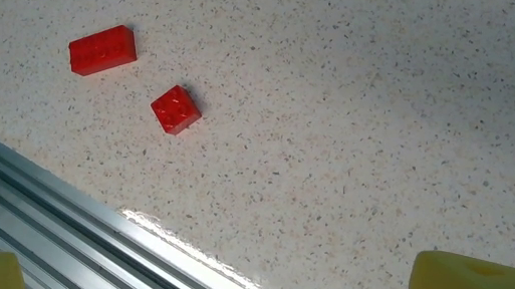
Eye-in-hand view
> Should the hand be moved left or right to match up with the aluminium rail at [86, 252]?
left
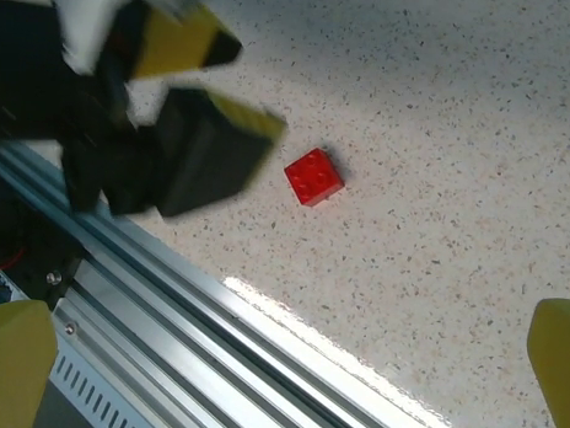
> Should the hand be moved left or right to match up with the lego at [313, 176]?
right
